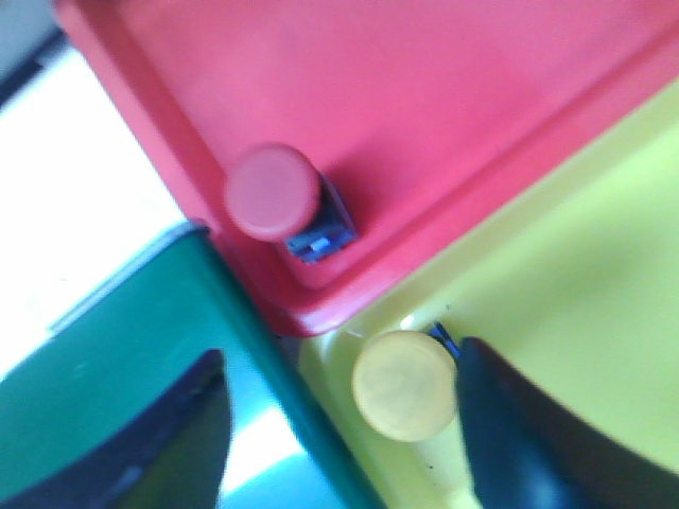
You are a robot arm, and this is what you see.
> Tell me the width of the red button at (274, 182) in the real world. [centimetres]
3.7 centimetres.
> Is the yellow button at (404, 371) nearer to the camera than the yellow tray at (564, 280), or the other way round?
The yellow button.
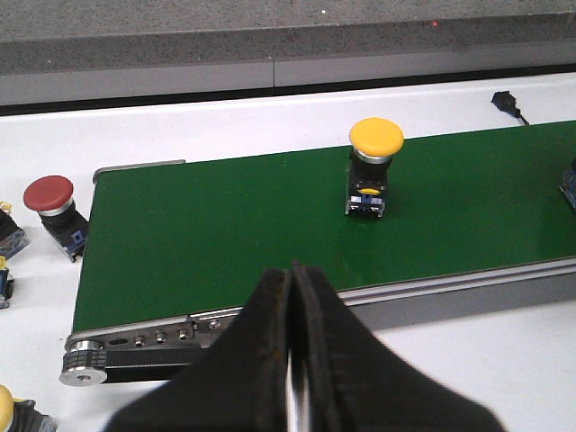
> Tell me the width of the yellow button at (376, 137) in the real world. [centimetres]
3.6 centimetres.
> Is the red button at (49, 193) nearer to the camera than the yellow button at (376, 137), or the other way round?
The yellow button.
